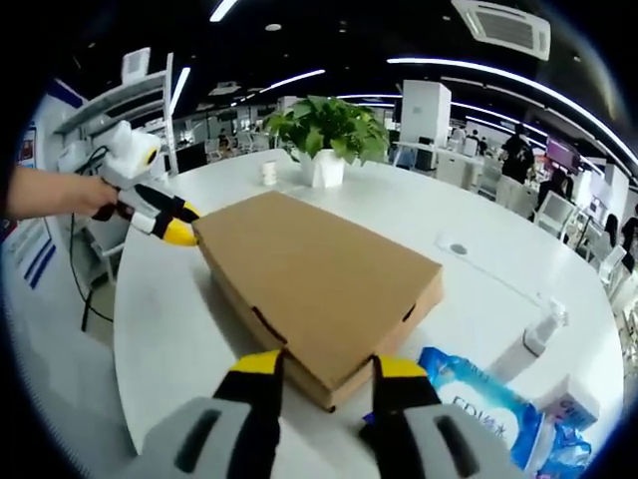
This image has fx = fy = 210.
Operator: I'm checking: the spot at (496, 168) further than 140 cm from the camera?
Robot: Yes
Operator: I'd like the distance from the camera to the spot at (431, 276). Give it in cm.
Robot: 15.7 cm
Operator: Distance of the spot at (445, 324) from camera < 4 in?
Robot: No
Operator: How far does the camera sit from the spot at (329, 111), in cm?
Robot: 46.8 cm
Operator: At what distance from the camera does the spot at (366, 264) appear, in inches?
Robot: 6.6 in
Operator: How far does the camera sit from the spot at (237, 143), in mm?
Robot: 5086 mm
